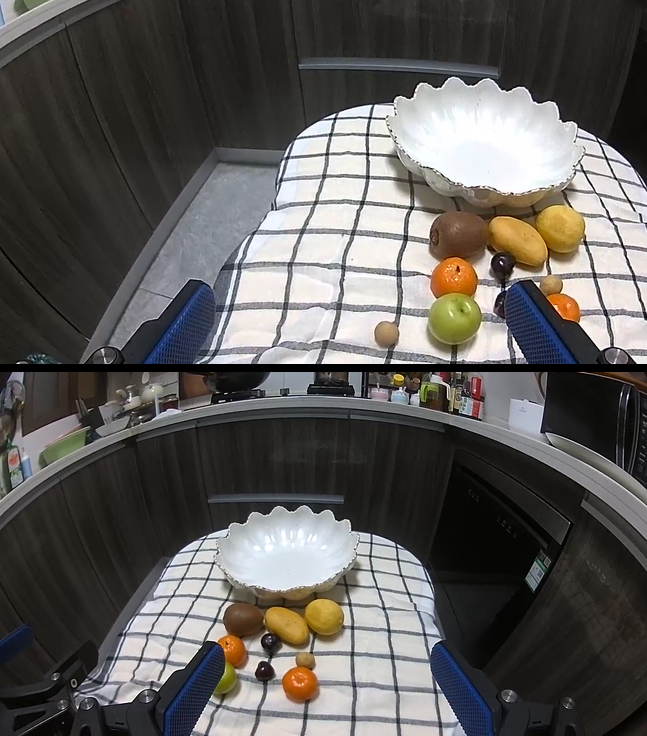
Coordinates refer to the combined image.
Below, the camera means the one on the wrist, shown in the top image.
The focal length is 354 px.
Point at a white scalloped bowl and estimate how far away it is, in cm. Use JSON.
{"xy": [485, 143], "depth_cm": 54.2}
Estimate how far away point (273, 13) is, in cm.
91.2
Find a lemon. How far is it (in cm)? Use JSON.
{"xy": [561, 229], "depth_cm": 35.0}
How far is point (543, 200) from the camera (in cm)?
44.4
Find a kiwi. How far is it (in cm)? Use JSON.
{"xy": [457, 234], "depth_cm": 35.4}
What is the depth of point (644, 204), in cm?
41.8
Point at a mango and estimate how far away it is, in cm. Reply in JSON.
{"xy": [517, 240], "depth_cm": 35.7}
